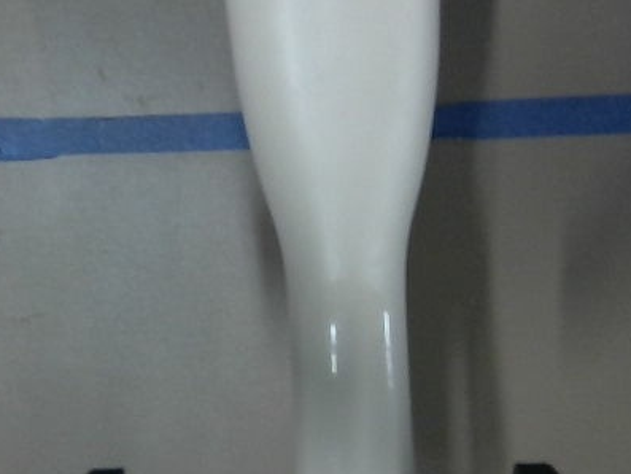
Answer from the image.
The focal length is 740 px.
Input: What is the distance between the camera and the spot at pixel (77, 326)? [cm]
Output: 21.1 centimeters
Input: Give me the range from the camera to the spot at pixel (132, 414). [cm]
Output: 22.1 centimeters
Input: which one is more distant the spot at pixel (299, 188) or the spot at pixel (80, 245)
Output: The spot at pixel (80, 245)
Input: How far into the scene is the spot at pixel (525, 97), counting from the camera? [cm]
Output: 18.9 centimeters
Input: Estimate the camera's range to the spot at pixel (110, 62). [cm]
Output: 18.4 centimeters
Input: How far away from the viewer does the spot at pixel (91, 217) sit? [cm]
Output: 19.9 centimeters
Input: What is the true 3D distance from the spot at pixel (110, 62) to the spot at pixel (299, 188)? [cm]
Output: 8.0 centimeters
